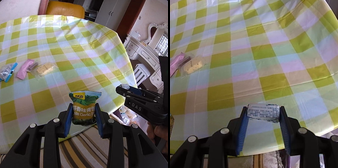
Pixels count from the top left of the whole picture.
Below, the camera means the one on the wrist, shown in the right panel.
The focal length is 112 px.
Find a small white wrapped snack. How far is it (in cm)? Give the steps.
Position in the image: (263, 112)
Edge pixels: (247, 110), (279, 114)
Apparent size = √((279 − 247)² + (114 − 110)²) = 32 px
Real size ≈ 3.2 cm
Depth = focal length × real size ÷ apparent size = 112 × 3.2 ÷ 32 = 11.2 cm
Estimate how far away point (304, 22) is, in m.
0.279
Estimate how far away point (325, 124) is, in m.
0.173
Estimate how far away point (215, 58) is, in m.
0.272
